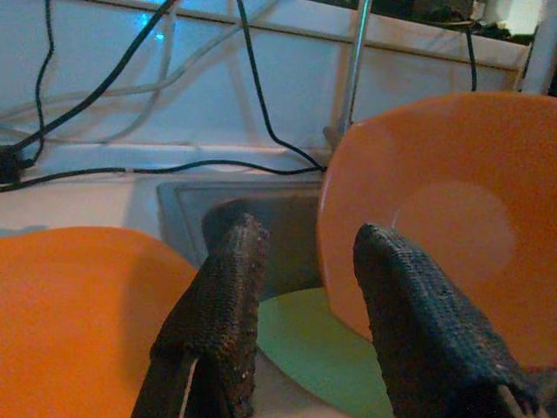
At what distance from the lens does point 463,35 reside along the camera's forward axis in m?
0.561

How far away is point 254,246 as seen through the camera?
88 mm

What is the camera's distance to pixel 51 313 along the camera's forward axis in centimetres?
18.4

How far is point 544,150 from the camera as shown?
245mm

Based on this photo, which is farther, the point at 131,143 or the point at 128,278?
the point at 131,143

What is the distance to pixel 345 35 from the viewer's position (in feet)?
1.612

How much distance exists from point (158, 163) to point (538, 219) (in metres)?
0.421

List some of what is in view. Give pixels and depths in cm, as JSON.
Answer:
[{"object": "tap", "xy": [357, 61], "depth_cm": 47.8}]

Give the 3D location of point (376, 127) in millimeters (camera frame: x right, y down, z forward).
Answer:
(78, -69, 291)

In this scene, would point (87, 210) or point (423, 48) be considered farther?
point (423, 48)

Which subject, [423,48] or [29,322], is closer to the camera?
[29,322]

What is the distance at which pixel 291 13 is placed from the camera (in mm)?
455

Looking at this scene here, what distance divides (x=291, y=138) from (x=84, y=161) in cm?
28.3

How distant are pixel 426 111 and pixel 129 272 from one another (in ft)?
0.821

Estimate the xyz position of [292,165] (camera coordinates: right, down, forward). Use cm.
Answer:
(1.6, -7.0, 54.1)

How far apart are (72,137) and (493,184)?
464 mm

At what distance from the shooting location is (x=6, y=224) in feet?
0.974

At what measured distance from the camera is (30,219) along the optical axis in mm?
311
